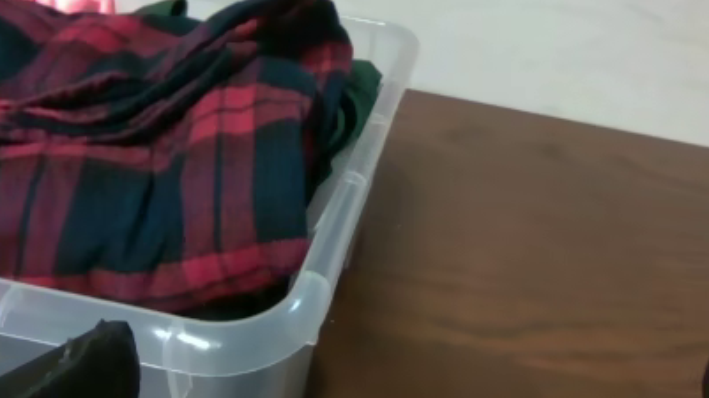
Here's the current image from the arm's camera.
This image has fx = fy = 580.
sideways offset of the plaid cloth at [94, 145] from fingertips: left: 5 in
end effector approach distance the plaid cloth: 6 in
